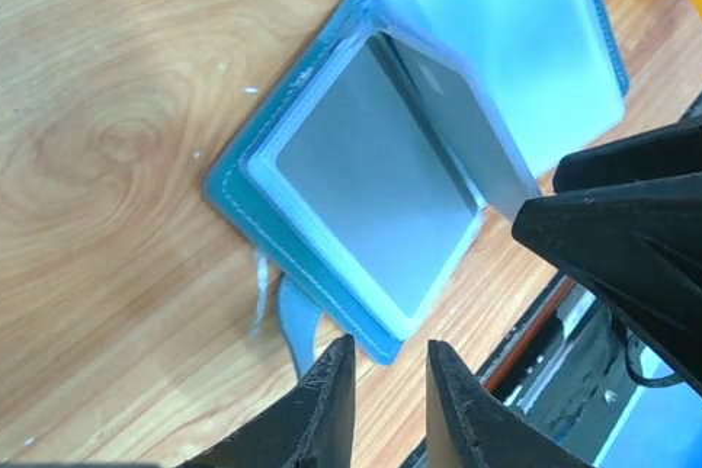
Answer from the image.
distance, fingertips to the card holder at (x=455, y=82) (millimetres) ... 79
